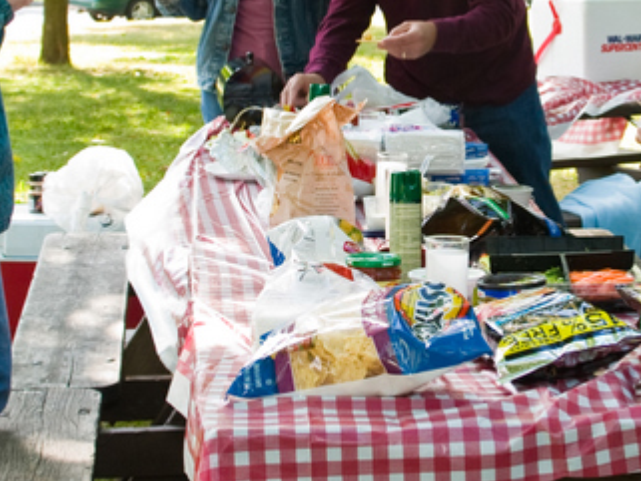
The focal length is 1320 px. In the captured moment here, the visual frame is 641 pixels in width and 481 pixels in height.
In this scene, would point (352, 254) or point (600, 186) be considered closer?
point (352, 254)

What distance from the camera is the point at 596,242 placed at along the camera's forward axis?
278 cm

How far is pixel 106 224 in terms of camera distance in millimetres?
4714

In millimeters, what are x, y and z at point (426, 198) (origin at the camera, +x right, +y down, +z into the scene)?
(240, -95, 2988)

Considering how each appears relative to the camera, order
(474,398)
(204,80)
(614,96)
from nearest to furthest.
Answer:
(474,398), (204,80), (614,96)

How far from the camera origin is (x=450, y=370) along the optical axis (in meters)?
1.99

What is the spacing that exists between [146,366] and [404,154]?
970mm

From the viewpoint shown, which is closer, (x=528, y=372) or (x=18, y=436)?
(x=528, y=372)

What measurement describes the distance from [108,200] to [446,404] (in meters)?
3.00

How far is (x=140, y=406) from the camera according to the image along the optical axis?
11.5 feet

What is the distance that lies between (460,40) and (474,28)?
0.06 m

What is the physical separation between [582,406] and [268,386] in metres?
0.45

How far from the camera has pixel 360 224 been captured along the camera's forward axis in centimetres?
312

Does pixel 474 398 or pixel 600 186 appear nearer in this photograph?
pixel 474 398

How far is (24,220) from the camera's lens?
469cm

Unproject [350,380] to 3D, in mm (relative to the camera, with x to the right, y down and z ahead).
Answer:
(44, 198, 1905)

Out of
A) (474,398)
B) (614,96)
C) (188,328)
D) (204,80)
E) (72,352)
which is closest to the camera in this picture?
(474,398)

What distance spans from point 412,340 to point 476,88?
92.7 inches

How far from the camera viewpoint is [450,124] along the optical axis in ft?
13.0

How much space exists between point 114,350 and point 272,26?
1687mm

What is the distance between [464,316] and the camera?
207 cm

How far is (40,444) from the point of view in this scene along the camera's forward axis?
2.69 meters

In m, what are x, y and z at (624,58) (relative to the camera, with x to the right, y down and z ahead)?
(1.43, -0.85, 6.09)
